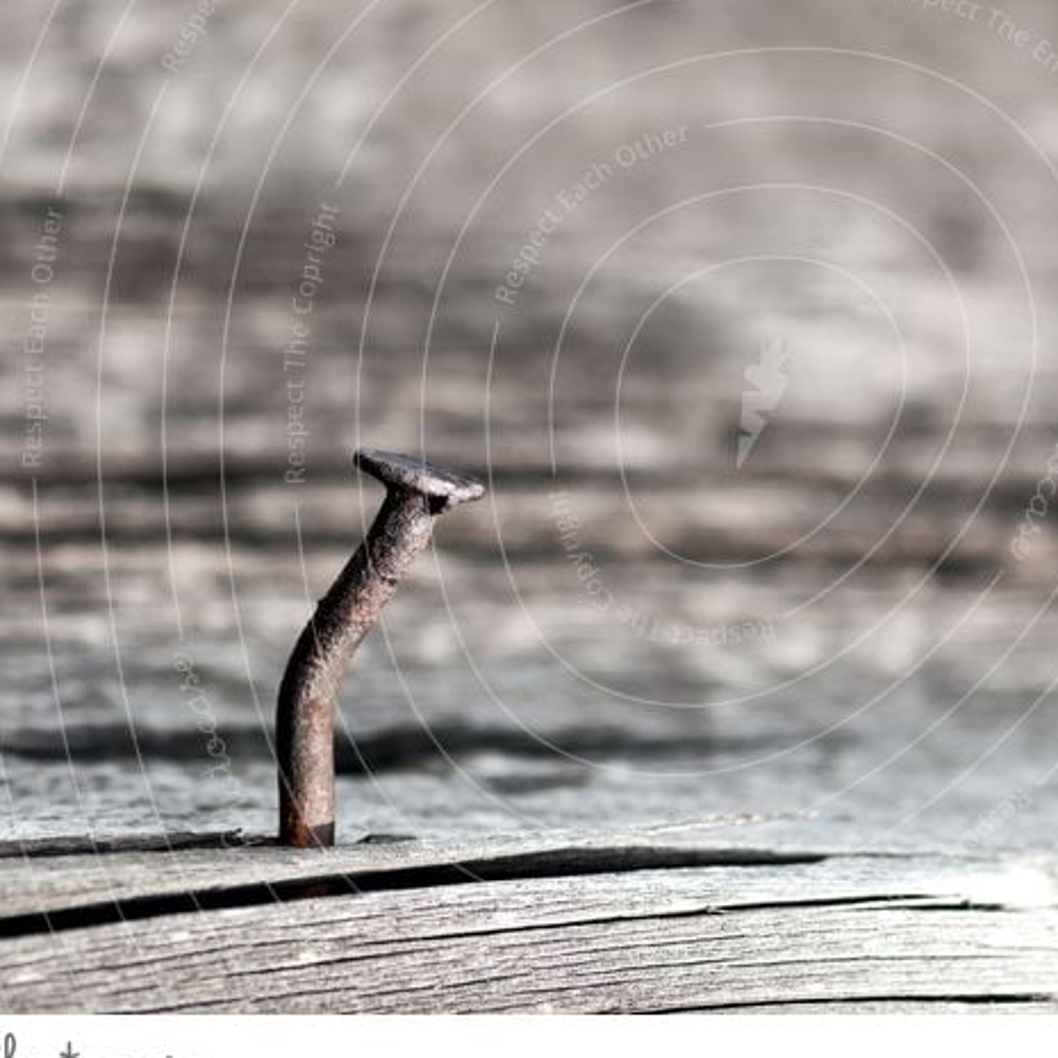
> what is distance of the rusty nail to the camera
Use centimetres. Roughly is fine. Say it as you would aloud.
Nineteen centimetres.
